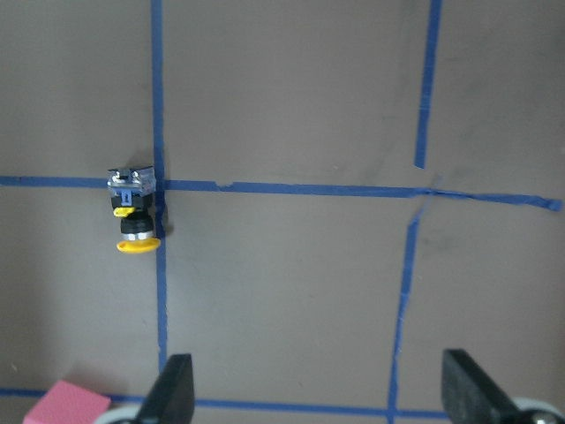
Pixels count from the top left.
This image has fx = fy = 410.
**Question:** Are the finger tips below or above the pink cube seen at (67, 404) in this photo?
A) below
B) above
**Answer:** B

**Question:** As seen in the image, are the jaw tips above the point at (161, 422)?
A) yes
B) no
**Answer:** A

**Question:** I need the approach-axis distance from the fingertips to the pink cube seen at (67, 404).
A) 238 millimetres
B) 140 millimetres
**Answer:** A

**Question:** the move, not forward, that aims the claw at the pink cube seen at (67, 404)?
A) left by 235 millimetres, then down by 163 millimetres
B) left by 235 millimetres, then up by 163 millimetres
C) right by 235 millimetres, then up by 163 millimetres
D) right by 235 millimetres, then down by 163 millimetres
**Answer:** A

